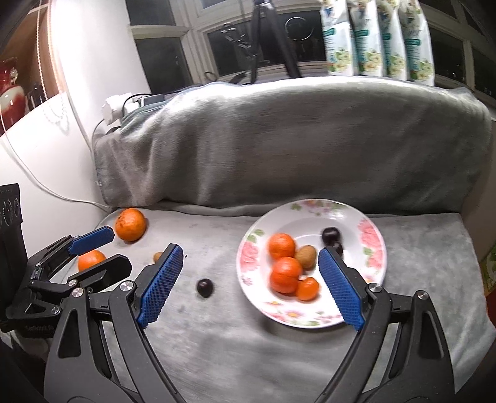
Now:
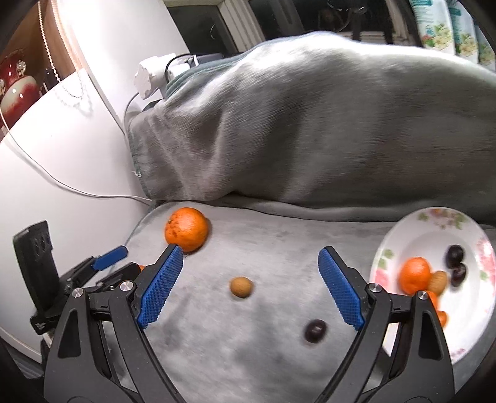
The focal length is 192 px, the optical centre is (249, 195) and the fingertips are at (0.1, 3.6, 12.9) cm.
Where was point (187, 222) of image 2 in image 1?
[130, 217]
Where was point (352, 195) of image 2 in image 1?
[238, 194]
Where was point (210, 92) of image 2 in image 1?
[146, 126]
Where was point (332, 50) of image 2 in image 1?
[210, 98]
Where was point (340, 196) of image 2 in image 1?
[231, 196]
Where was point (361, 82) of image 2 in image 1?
[223, 117]
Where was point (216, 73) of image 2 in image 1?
[151, 113]
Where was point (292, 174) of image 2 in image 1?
[198, 182]
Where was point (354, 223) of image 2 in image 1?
[246, 217]
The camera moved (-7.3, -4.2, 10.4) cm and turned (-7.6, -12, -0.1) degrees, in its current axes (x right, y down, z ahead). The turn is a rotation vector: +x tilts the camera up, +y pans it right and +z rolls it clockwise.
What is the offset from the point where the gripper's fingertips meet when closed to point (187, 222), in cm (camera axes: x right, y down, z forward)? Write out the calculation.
Same point in image 1: (130, 217)
Lens distortion: too large to triangulate
Estimated depth ≈ 26.5 cm
Right of the camera ≈ -8.9 cm
Down from the camera ≈ 3.9 cm
Offset = (right, down, depth) - fingertips = (-8.9, 3.9, 26.5) - (0.1, 3.6, 12.9) = (-9.0, 0.3, 13.6) cm
Between the fingers? no
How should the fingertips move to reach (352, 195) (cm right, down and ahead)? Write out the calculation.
Same point in image 1: (238, 194)
Lens distortion: too large to triangulate
Estimated depth ≈ 20.2 cm
Right of the camera ≈ 12.1 cm
Down from the camera ≈ -0.1 cm
Offset = (right, down, depth) - fingertips = (12.1, -0.1, 20.2) - (0.1, 3.6, 12.9) = (12.0, -3.7, 7.3) cm
Between the fingers? no
